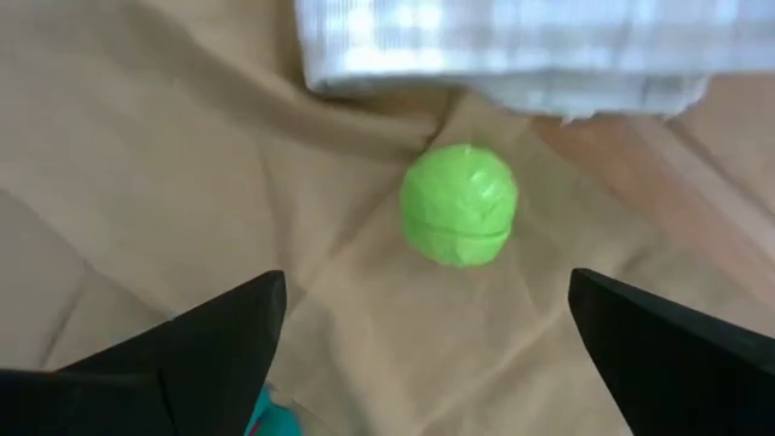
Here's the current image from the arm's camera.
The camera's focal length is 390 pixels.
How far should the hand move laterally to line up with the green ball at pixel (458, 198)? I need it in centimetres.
Right 1.4 centimetres.

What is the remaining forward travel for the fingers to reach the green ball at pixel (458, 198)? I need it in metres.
~0.049 metres.

